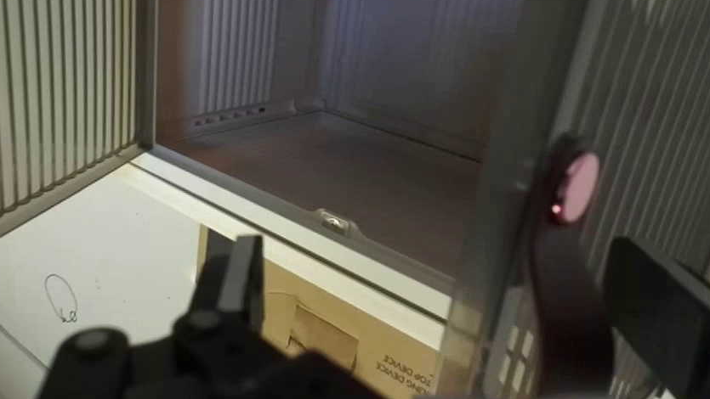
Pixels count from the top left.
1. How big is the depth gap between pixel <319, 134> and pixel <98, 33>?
23.8 cm
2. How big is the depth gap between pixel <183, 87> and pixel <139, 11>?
9.3 cm
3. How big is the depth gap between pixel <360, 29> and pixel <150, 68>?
19.9 cm
